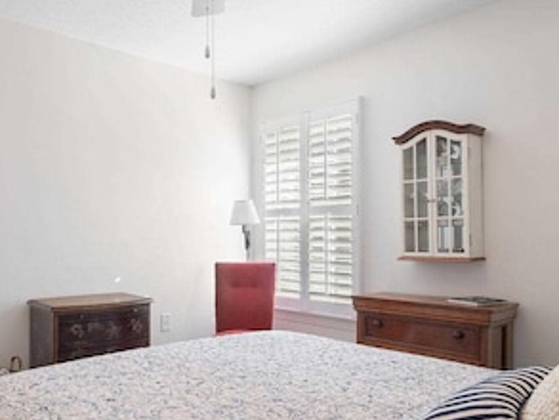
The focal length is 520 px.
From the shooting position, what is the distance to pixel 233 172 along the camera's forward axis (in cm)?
450

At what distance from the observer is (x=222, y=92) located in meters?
4.49

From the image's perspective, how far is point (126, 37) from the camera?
345 centimetres

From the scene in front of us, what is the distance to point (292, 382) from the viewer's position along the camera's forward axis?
5.51ft

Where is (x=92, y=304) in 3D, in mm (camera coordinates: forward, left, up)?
(3007, 1151, -578)

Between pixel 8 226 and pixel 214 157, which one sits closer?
pixel 8 226

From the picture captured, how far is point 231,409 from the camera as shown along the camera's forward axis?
54.8 inches

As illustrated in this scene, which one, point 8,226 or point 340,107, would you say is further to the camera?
point 340,107

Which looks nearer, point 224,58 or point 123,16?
point 123,16

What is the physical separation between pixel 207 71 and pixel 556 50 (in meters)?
2.39

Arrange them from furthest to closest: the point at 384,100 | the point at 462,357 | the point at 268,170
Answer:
1. the point at 268,170
2. the point at 384,100
3. the point at 462,357

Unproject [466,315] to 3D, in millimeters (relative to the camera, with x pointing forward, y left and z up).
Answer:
(2891, -971, -574)

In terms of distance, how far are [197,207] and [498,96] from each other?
7.33ft

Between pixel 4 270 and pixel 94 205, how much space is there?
751mm

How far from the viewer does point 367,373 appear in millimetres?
1828

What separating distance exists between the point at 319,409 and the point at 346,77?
3048 mm

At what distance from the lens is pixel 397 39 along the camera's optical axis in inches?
147

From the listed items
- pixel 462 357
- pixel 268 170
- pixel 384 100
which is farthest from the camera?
pixel 268 170

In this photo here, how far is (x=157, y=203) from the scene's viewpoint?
3887 millimetres

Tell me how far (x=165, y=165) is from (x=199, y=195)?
0.41m

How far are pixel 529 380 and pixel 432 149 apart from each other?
2.30m

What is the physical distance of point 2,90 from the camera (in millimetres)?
3060

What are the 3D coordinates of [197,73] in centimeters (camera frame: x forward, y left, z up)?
(423, 69, 110)
